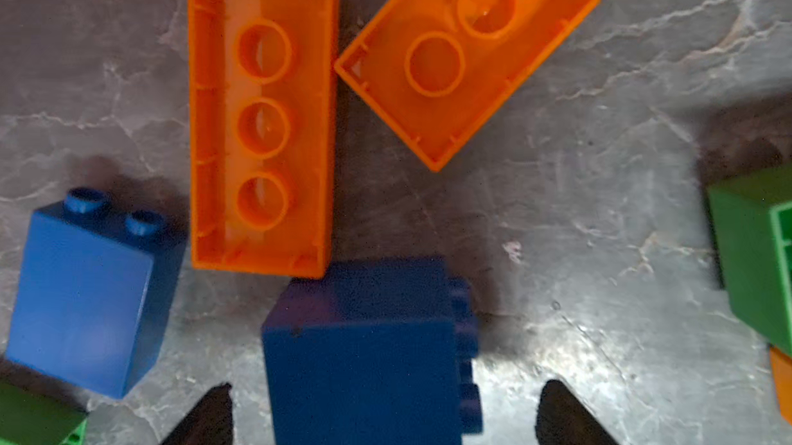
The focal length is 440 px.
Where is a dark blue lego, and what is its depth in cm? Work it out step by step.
Position in the image: (365, 372)
Edge pixels: (266, 374), (472, 362)
Size in the image = √((472 − 266)² + (374 − 362)²) = 206 px
Actual size ≈ 4.4 cm
Depth = focal length × actual size ÷ size in the image = 440 × 4.4 ÷ 206 = 9.4 cm
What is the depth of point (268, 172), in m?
0.101
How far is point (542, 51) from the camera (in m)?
0.092
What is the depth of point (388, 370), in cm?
8.6
